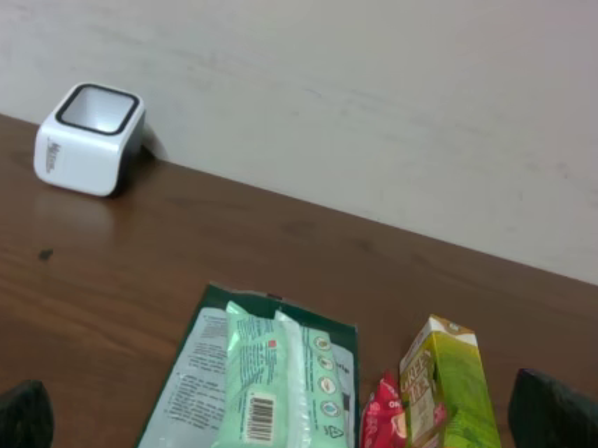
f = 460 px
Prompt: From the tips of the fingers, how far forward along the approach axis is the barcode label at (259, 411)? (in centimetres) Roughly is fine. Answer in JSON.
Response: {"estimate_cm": 13}

